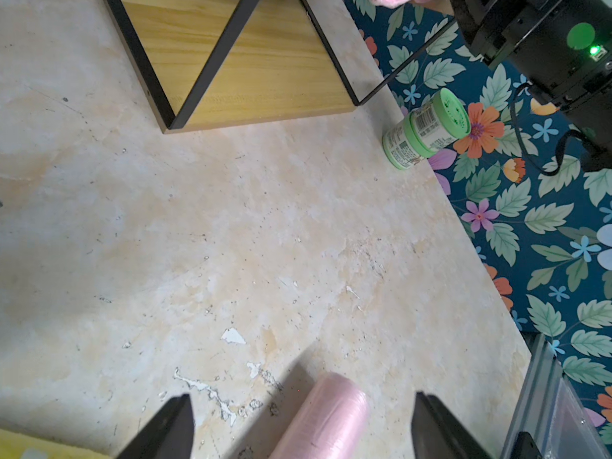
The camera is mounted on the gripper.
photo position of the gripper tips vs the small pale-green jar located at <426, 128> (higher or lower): lower
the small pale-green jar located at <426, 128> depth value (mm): 462
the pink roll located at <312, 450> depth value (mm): 232
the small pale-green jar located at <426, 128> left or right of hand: right
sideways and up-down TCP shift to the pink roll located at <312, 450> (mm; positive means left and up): (-2, -148)
